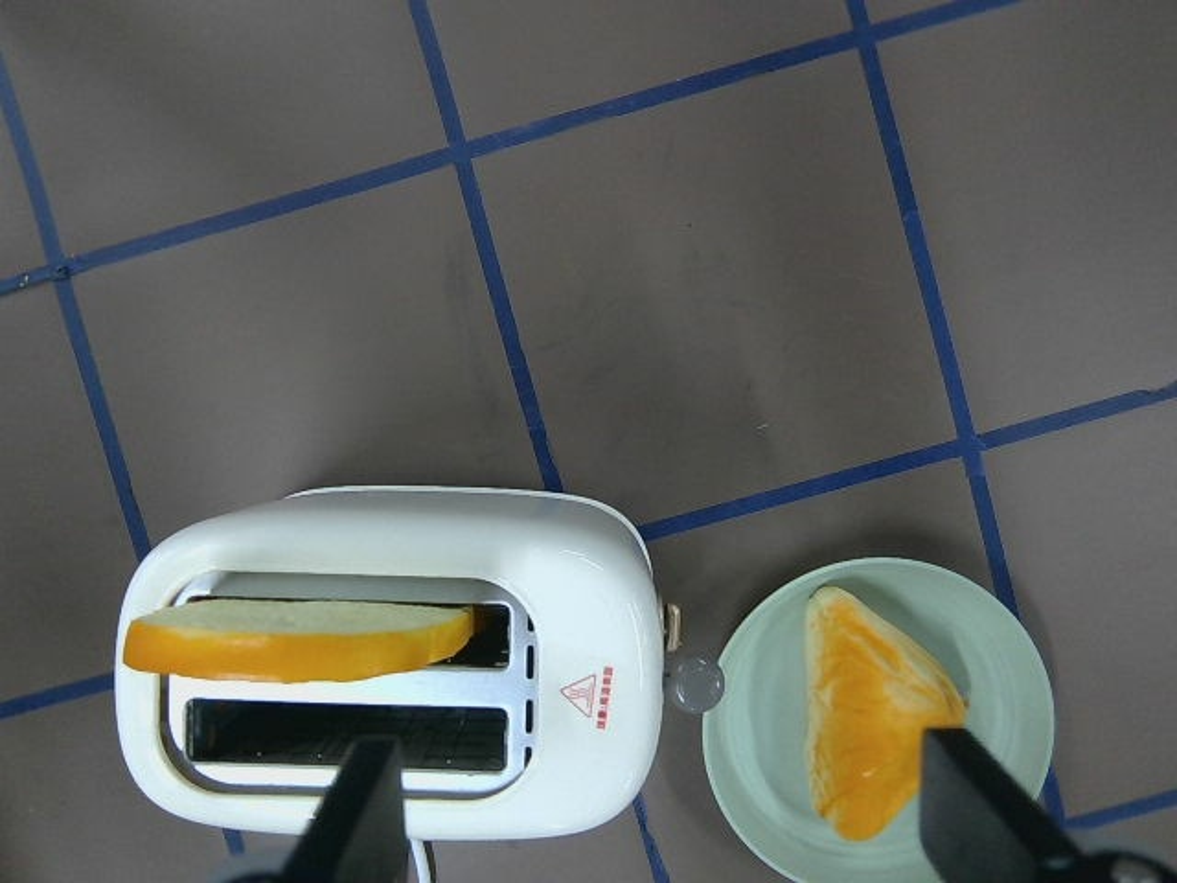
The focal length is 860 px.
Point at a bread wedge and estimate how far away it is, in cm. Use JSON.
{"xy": [879, 688], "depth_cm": 45.8}
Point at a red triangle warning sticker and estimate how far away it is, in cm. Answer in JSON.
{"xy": [582, 690], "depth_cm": 33.9}
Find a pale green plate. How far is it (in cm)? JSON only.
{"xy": [754, 734], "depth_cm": 50.5}
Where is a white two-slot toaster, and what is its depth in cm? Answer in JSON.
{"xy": [528, 731], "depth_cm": 34.6}
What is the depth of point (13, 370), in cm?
50.1
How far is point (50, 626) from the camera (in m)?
0.513
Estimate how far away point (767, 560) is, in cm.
50.2
